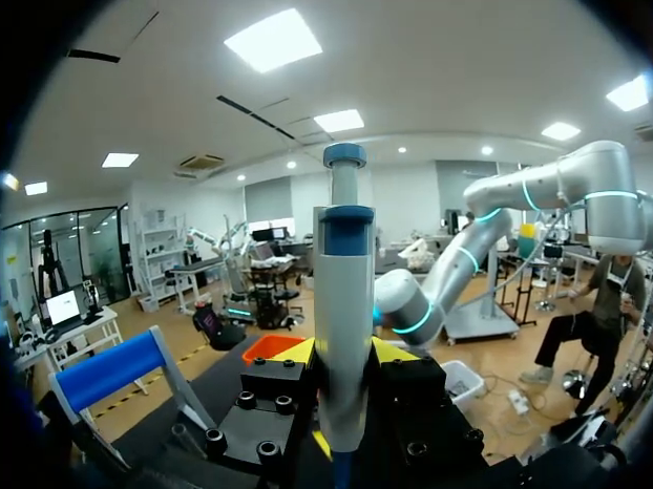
how far away is pixel (457, 99) from the camera in this shot Answer: 1.96 metres
is pixel (385, 160) more distant from the lens than pixel (177, 311)
(Y/N) Answer: Y
For this image, is pixel (244, 257) less than 1 metre away from the camera? (Y/N) Answer: N
checking depth order, pixel (183, 242) or pixel (501, 369) nearer the camera? Answer: Pixel (501, 369)
